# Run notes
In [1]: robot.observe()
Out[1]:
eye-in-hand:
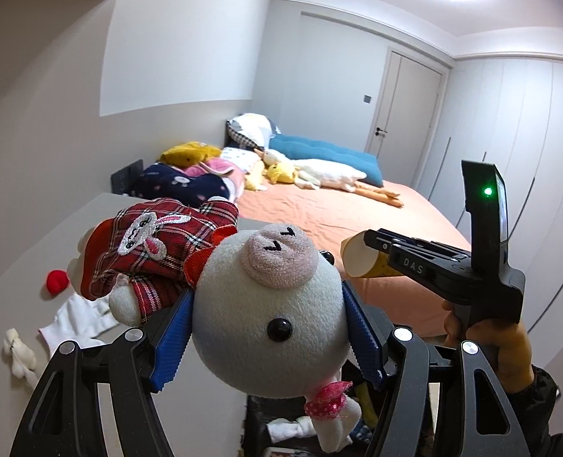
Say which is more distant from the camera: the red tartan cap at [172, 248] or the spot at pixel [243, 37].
The spot at pixel [243, 37].

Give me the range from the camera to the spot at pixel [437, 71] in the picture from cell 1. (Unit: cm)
About 236.1 cm.

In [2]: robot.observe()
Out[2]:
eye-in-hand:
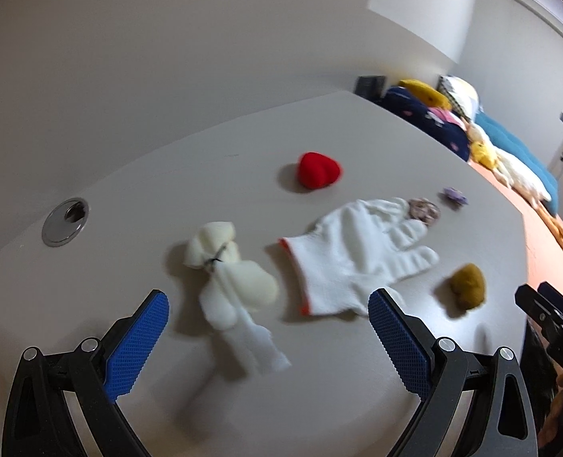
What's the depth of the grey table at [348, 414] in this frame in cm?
About 12.5 cm.

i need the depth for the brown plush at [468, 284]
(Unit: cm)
About 17.6 cm.

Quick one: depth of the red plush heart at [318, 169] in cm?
About 24.1 cm.

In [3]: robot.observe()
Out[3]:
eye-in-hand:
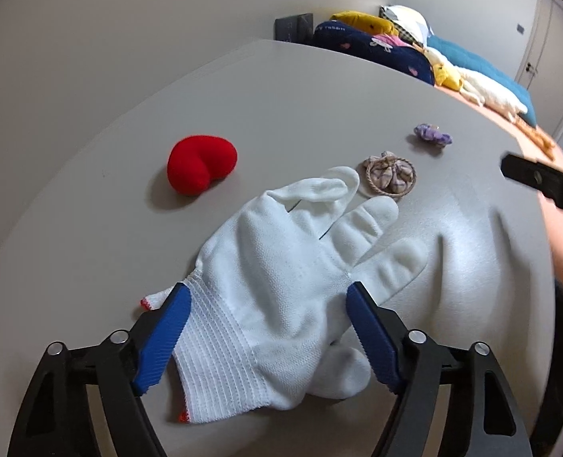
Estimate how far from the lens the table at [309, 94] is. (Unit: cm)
About 23.3 cm.

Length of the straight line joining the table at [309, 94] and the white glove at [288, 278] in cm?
About 20.5 cm.

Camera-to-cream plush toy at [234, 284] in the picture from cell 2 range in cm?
About 14.9 cm.

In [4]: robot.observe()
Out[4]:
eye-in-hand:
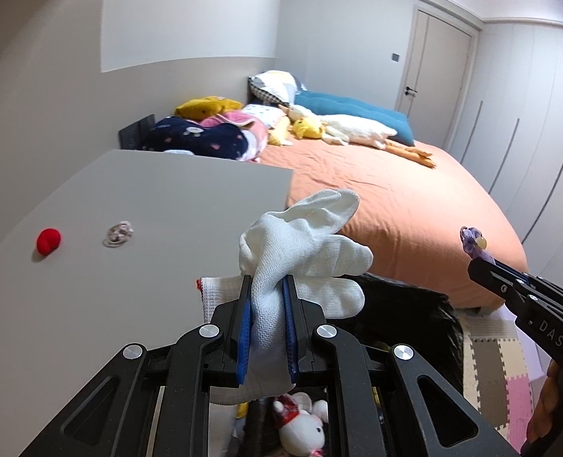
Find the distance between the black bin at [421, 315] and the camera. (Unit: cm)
About 39.6 cm.

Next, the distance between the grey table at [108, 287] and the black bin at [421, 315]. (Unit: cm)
About 50.7 cm.

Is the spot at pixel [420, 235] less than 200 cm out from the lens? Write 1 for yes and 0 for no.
1

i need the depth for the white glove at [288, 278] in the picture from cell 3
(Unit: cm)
About 11.6 cm.

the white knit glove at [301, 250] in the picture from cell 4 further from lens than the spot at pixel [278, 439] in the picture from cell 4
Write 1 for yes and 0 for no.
0

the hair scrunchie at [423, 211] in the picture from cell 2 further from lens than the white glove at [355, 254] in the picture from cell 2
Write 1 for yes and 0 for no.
1

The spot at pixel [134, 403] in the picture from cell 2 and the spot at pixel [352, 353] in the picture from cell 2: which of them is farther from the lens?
The spot at pixel [352, 353] in the picture from cell 2.

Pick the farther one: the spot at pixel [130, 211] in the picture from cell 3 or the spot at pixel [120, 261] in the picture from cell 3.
The spot at pixel [130, 211] in the picture from cell 3.

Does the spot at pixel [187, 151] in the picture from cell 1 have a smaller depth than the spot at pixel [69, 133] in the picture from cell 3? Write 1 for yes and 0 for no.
0

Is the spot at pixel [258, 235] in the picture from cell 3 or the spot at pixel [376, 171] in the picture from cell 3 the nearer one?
The spot at pixel [258, 235] in the picture from cell 3.

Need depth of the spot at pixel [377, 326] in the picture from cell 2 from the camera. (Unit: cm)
About 9.9 cm.

